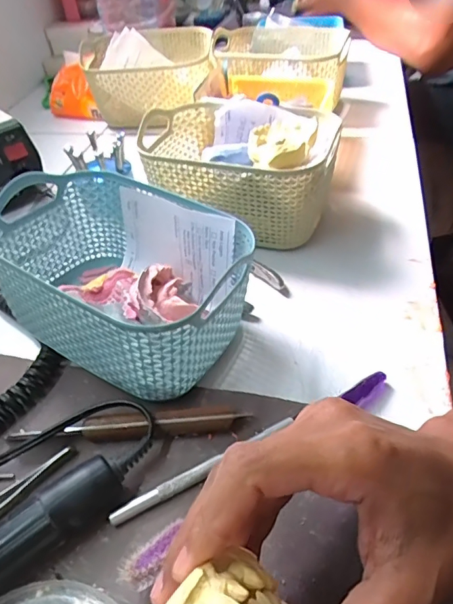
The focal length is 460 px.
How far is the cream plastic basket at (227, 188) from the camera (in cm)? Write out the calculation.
Endpoints: (137, 146), (339, 146)
Actual size ≈ 18.8 cm
Size in pixels = 339 - 137 = 202 px
Depth = focal length · actual size / size in pixels = 460 · 18.8 / 202 = 42.8 cm
